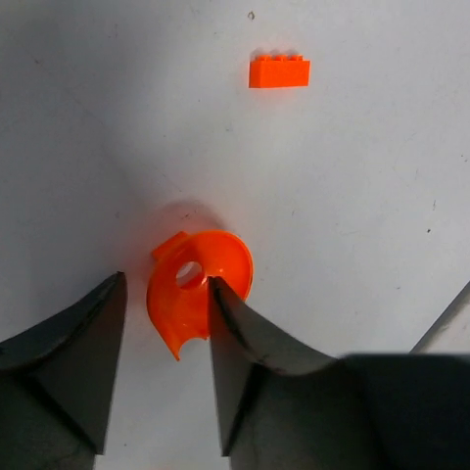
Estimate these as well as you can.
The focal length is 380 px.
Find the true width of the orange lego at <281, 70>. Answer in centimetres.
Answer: 1.2
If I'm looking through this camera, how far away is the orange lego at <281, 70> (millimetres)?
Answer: 146
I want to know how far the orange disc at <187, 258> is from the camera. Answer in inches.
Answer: 6.1
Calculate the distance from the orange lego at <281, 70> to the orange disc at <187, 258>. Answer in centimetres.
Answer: 8.1
